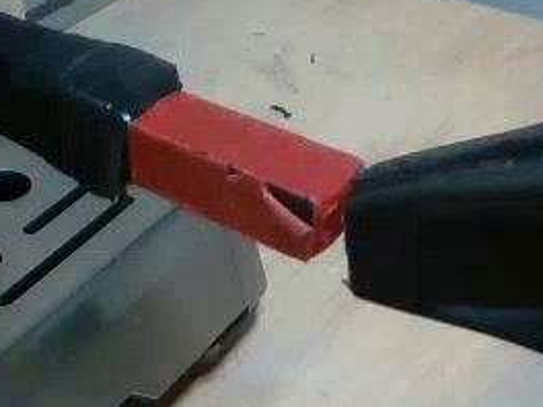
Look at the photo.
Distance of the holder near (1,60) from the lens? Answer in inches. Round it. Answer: Approx. 11 in
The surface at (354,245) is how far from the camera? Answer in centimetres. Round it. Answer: Approx. 24 cm
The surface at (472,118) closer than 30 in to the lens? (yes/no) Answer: Yes
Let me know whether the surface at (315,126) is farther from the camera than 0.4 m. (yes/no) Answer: Yes
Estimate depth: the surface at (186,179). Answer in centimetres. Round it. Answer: Approx. 26 cm
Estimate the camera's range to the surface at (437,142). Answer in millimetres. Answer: Approx. 563 mm
